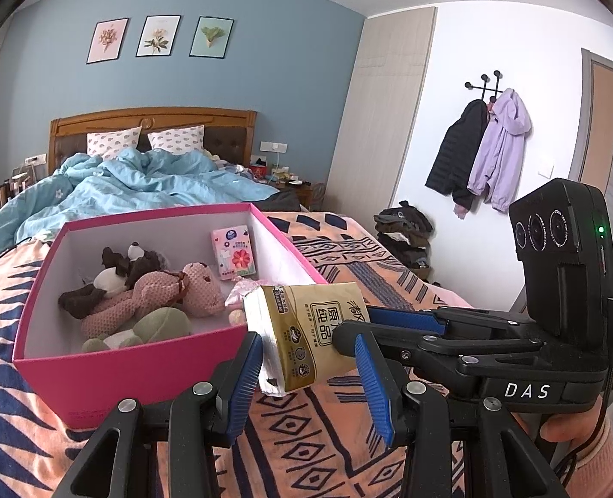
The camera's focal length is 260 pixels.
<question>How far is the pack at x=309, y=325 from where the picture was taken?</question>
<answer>127 millimeters.</answer>
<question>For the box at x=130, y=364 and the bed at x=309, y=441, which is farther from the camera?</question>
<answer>The bed.</answer>
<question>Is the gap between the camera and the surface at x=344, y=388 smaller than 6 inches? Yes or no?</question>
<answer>No.</answer>
